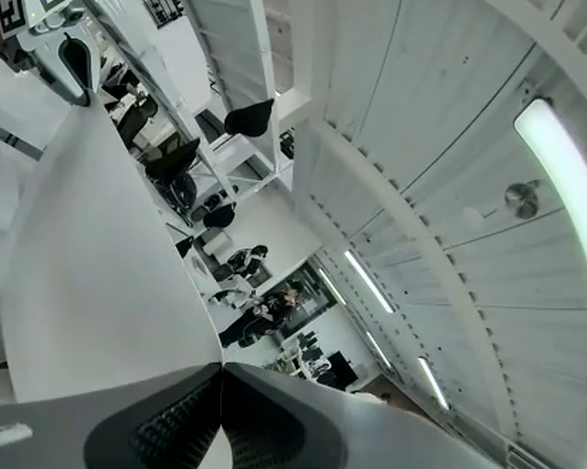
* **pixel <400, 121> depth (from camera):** 173 centimetres
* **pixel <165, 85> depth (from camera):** 57 centimetres
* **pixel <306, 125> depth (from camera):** 247 centimetres
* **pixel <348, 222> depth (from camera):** 373 centimetres
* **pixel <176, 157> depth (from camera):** 80 centimetres
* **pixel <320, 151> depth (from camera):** 304 centimetres
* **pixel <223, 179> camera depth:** 127 centimetres
